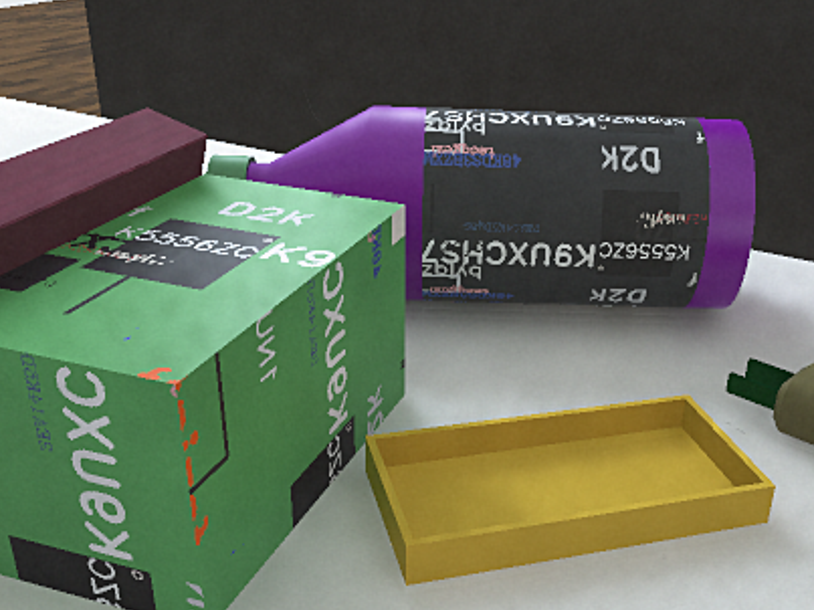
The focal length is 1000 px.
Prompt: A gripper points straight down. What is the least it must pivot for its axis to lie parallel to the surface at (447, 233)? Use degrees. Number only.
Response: 4

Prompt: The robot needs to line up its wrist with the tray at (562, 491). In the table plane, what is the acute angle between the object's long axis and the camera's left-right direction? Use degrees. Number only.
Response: 13

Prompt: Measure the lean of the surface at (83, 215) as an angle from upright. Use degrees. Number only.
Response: 16

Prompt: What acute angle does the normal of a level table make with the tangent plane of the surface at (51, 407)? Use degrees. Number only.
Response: 0

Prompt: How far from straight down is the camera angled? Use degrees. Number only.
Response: 65

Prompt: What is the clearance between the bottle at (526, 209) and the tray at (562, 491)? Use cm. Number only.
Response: 6.1

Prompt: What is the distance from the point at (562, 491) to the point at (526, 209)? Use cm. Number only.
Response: 10.5

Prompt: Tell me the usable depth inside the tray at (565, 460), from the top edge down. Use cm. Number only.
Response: 0.9

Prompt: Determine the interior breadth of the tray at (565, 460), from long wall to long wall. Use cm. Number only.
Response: 4.3

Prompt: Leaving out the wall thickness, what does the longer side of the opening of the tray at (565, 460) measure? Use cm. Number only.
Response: 9.0

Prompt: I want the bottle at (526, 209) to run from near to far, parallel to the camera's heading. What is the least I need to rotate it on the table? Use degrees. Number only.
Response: 87

